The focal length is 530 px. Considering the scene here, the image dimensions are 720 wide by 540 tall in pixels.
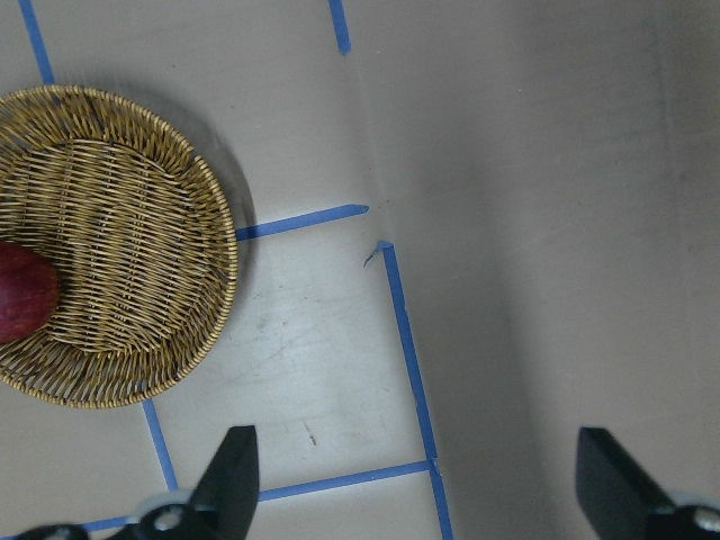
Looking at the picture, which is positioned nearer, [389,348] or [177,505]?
[177,505]

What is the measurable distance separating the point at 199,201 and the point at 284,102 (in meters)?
0.103

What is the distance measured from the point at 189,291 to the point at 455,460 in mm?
277

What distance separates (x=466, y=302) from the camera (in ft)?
1.462

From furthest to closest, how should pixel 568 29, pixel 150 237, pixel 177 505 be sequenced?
pixel 150 237, pixel 568 29, pixel 177 505

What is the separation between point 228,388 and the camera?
0.464 metres

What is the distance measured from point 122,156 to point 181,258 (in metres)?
0.092

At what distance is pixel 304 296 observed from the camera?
1.464 feet

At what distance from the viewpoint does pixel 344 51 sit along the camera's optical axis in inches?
15.95

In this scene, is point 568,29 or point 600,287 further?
point 600,287

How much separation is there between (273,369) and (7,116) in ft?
0.939

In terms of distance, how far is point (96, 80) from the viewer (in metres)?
0.412

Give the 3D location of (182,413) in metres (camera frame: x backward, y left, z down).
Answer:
(-0.469, 0.167, 0.128)

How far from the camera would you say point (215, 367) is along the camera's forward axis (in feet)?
1.510

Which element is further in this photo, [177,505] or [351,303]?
[351,303]

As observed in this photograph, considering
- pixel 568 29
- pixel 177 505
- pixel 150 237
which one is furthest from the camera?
pixel 150 237

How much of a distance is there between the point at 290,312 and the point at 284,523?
0.206 m

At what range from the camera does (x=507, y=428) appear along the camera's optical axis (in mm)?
469

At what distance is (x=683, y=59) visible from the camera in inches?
15.84

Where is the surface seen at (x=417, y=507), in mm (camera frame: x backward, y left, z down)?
(-485, -44, 220)

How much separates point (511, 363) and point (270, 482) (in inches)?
9.56

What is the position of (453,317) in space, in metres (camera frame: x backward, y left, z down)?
(-0.449, -0.072, 0.041)

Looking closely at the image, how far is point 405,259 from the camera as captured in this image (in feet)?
1.440
